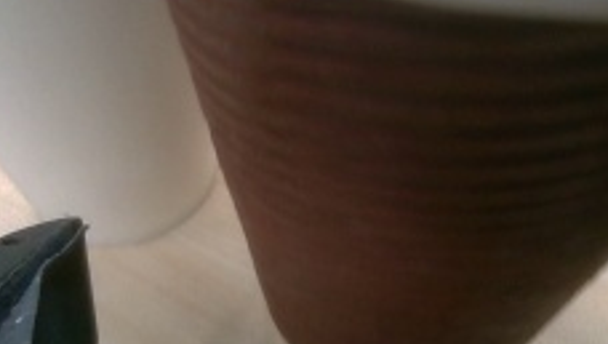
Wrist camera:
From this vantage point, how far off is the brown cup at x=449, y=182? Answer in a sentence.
It's 0.059 meters away.
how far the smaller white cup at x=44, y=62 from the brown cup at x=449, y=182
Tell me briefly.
Around 0.082 meters, point to point.
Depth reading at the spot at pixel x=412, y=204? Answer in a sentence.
That's 0.063 meters.
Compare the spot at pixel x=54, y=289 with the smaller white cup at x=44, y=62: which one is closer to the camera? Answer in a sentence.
I'd say the spot at pixel x=54, y=289.
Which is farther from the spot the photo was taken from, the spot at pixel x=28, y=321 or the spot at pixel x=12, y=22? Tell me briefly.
Looks like the spot at pixel x=12, y=22.
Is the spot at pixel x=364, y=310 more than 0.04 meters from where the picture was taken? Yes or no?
yes
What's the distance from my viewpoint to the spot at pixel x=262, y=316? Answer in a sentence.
The spot at pixel x=262, y=316 sits about 0.143 meters away.
